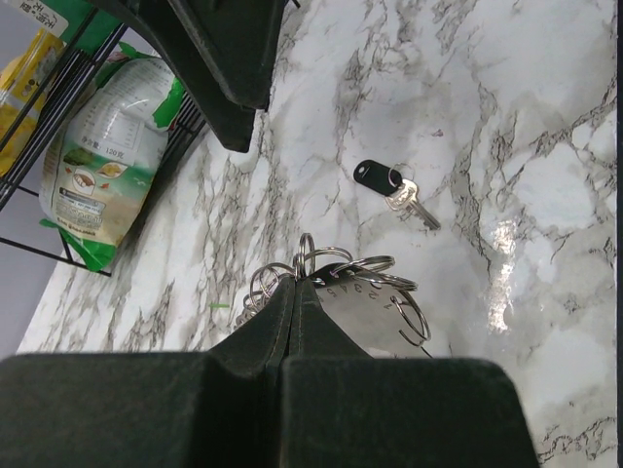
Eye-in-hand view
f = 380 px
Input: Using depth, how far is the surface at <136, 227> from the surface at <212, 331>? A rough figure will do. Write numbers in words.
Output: twenty-three centimetres
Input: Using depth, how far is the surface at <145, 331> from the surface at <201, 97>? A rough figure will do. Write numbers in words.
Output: thirty centimetres
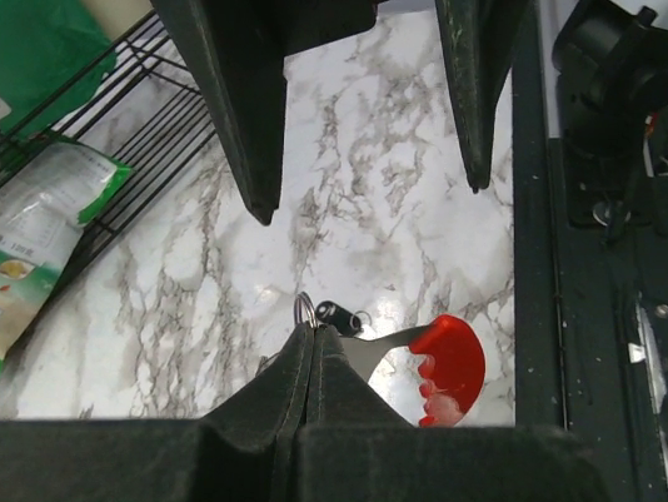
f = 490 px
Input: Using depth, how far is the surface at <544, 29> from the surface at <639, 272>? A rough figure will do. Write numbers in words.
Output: thirty-four centimetres
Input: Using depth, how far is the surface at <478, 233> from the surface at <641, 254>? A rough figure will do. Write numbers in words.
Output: fourteen centimetres
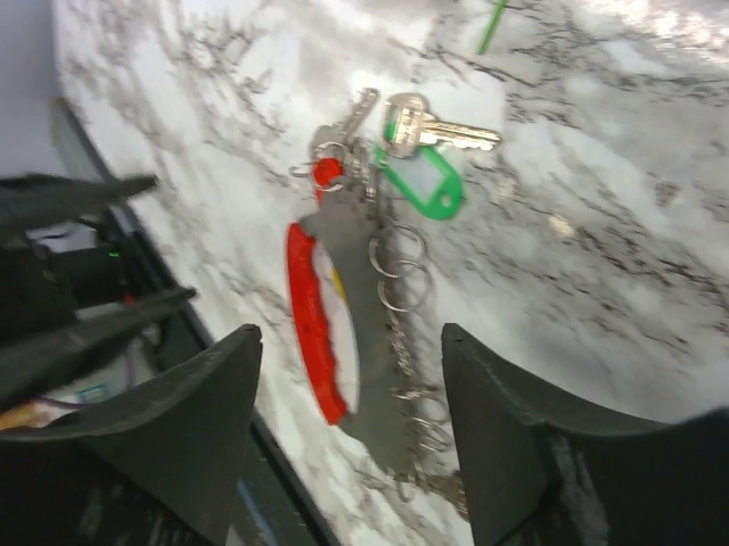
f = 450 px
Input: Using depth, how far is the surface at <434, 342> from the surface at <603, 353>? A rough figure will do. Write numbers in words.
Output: seven centimetres
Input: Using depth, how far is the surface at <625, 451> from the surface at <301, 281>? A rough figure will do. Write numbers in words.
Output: twenty-one centimetres
